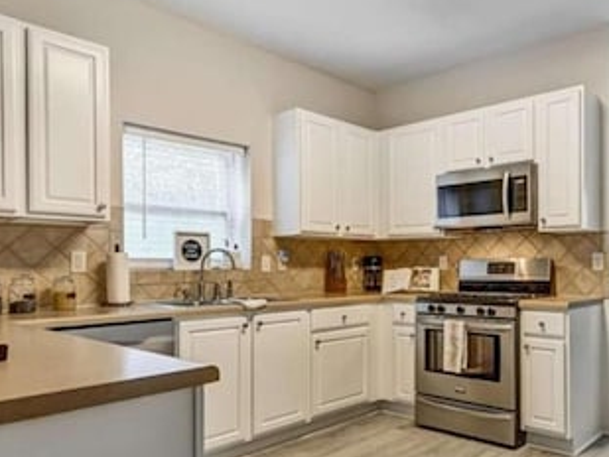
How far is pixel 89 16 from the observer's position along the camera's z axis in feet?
11.2

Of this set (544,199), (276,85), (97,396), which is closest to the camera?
(97,396)

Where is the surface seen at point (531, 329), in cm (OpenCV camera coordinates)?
(143, 63, 320)

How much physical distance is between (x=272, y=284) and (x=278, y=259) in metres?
0.20

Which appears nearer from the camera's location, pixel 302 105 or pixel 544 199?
pixel 544 199

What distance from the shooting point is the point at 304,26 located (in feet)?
12.5

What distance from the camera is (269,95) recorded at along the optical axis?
4.26 m

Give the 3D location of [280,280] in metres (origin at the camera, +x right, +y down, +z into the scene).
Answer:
(-0.15, 0.40, 4.20)

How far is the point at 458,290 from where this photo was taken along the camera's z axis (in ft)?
13.6

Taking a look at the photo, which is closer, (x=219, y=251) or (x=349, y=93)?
(x=219, y=251)

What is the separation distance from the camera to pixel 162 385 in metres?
1.14

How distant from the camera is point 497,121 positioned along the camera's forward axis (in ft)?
12.3

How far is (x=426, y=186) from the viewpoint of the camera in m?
4.18

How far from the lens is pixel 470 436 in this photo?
3375 millimetres

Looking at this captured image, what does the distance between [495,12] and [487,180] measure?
1078 millimetres

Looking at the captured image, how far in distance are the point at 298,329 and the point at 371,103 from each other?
245 cm

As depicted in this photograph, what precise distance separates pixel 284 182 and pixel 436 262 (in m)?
1.43

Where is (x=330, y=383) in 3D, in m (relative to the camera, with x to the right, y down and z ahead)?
(0.19, 1.07, 3.70)

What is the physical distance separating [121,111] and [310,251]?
5.57 ft

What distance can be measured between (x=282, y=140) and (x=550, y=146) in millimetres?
1919

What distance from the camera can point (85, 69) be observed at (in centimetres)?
309

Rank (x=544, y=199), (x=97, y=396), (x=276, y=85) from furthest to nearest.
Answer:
1. (x=276, y=85)
2. (x=544, y=199)
3. (x=97, y=396)

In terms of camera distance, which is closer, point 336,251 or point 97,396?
point 97,396
